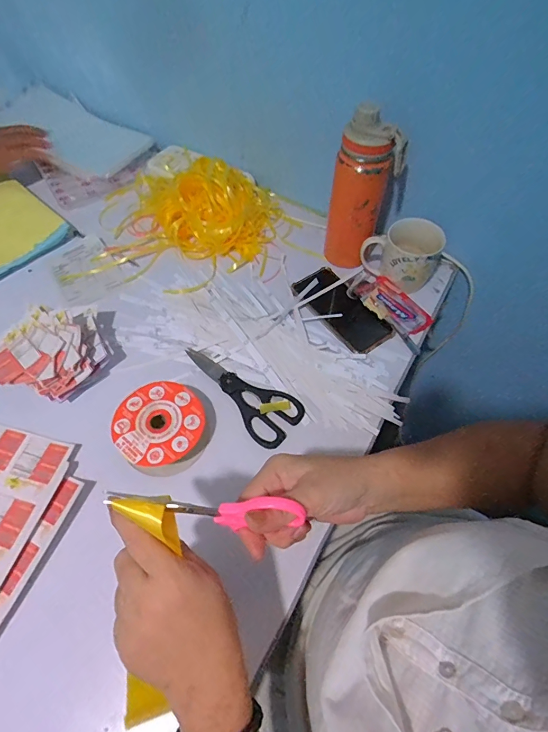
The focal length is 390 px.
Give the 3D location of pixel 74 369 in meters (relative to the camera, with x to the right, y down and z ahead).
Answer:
(-0.261, 0.005, 0.513)

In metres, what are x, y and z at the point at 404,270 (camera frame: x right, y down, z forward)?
(0.197, -0.143, 0.591)

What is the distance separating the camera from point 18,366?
50.4 centimetres

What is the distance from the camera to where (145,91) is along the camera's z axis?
75.3 cm

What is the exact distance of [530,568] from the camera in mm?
238

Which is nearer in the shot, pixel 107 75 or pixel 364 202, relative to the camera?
pixel 364 202

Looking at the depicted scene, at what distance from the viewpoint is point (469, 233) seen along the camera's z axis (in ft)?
1.916

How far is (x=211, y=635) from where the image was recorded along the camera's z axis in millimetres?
278

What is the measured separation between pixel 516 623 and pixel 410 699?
0.082m

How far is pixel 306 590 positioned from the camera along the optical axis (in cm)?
50.0

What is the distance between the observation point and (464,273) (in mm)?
679

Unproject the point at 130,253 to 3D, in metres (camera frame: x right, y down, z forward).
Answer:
(-0.254, -0.199, 0.693)

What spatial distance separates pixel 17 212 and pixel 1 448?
43.9cm

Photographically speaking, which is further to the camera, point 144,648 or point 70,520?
point 70,520

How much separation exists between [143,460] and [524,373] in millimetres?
762

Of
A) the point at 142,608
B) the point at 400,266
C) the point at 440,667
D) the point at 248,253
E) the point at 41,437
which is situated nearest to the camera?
the point at 440,667

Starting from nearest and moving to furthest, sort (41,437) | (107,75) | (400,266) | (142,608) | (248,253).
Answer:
(142,608) → (41,437) → (400,266) → (248,253) → (107,75)

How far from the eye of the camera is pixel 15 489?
474mm

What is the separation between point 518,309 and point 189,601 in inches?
26.75

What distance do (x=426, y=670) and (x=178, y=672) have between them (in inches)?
6.50

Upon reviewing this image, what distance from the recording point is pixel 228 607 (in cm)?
29.3

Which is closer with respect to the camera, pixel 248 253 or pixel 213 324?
pixel 213 324

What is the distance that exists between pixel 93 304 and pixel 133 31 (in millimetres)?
490
